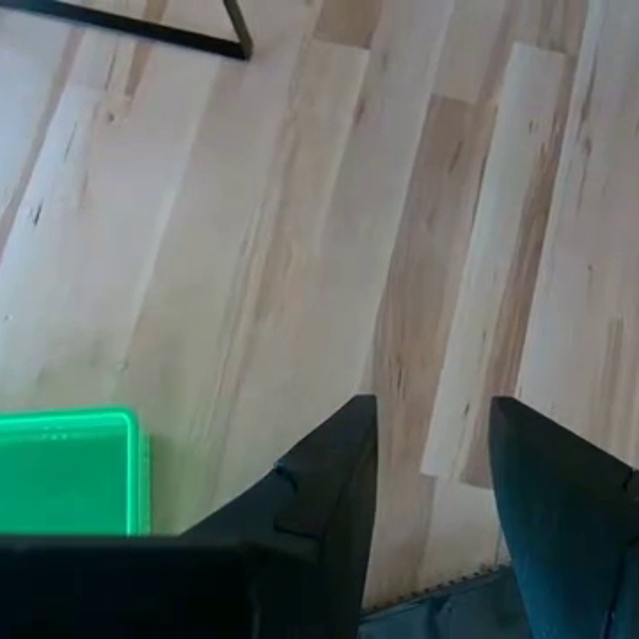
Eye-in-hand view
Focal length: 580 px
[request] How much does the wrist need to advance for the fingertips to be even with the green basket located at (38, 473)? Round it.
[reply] ~0.17 meters
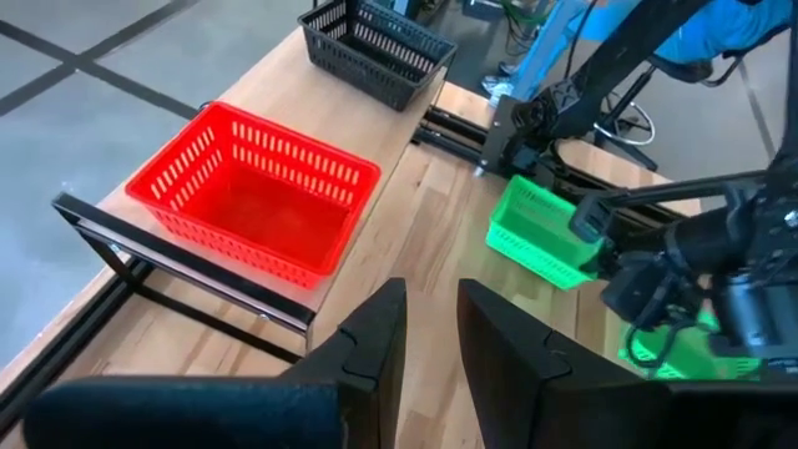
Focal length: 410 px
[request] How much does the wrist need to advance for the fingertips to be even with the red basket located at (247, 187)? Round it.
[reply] ~0.27 meters
